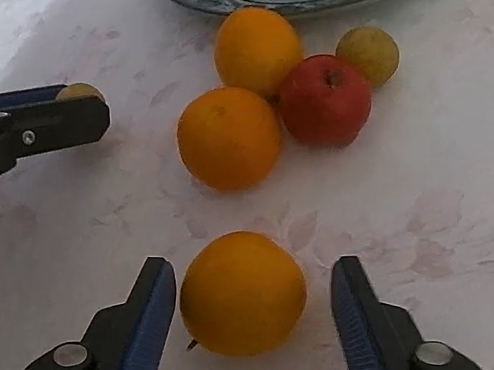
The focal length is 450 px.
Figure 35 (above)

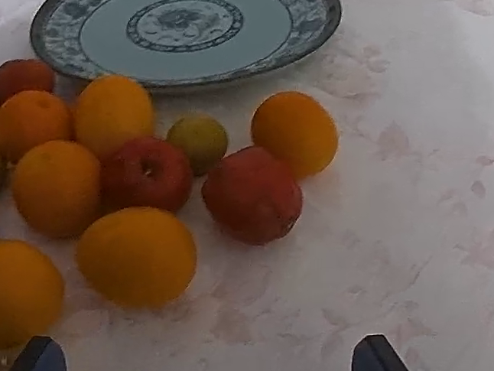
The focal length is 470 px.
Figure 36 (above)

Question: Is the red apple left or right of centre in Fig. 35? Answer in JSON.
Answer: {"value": "right"}

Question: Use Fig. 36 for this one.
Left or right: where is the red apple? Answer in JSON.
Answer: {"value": "left"}

